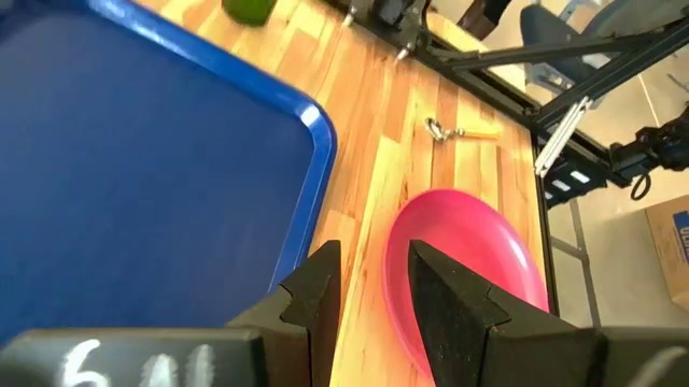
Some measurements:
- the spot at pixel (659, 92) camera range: 4.428 metres.
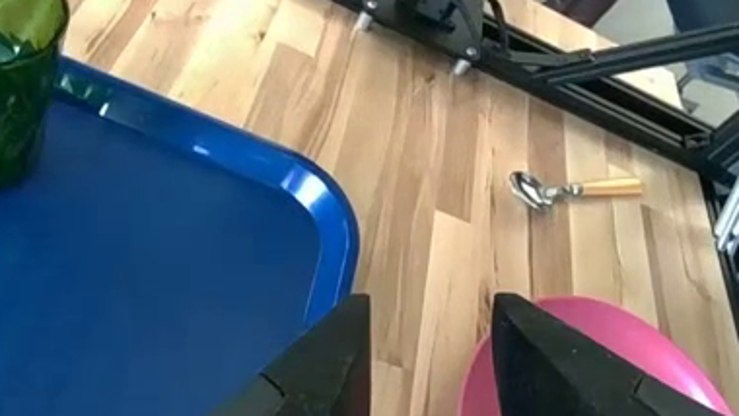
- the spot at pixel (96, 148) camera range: 0.418 metres.
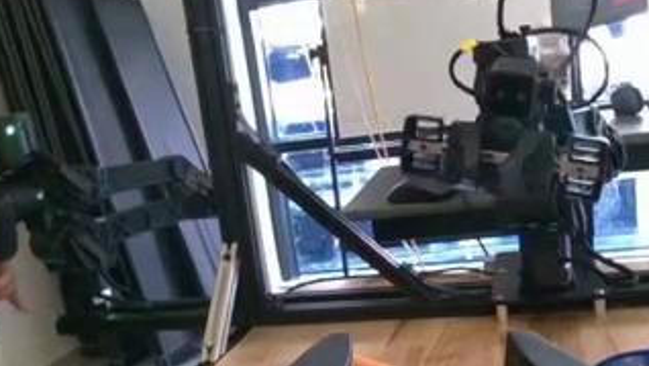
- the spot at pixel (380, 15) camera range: 3.459 metres.
